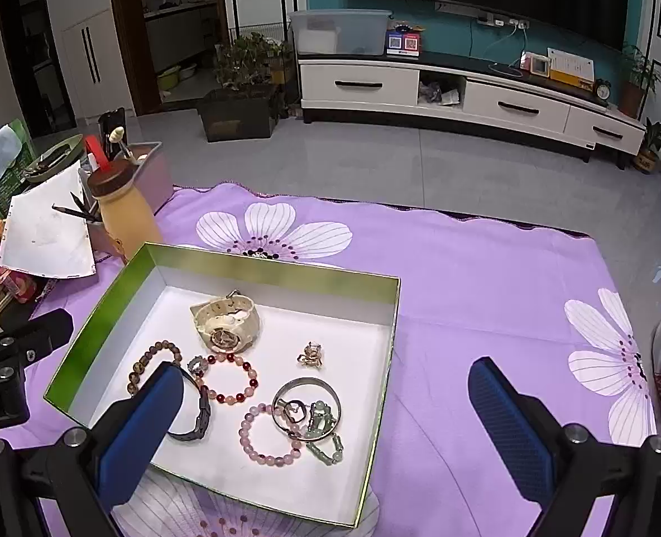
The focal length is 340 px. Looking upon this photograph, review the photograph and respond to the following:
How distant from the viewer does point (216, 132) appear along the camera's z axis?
167.5cm

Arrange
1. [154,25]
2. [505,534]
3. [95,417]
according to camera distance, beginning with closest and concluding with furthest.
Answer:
[505,534], [95,417], [154,25]

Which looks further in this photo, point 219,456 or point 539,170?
point 539,170

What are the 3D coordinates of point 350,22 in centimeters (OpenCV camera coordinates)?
(10.0, -116.6, 132.7)

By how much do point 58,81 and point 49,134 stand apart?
620mm

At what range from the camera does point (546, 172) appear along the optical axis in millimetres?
1434

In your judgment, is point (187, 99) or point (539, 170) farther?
point (187, 99)

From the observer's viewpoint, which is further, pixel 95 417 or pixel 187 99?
pixel 187 99

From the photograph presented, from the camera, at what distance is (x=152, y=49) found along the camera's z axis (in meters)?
2.191

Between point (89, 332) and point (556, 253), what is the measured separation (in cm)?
57.7

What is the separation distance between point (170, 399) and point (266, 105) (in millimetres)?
1699

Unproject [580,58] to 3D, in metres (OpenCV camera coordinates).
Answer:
(1.456, -1.206, 1.305)

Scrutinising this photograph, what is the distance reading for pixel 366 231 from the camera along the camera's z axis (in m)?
0.451

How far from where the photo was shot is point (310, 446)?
0.256 meters

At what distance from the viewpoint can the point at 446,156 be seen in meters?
1.510

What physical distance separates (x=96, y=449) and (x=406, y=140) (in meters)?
1.753

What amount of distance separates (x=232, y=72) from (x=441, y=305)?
6.012 feet

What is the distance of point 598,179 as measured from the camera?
56.29 inches

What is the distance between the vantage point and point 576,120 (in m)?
1.364

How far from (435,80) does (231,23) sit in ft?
4.067

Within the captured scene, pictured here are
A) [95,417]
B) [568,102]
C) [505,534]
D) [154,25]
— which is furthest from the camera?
[154,25]

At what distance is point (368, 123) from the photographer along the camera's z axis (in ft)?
5.739

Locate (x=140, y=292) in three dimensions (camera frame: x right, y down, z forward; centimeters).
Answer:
(-21.2, 2.8, 34.2)
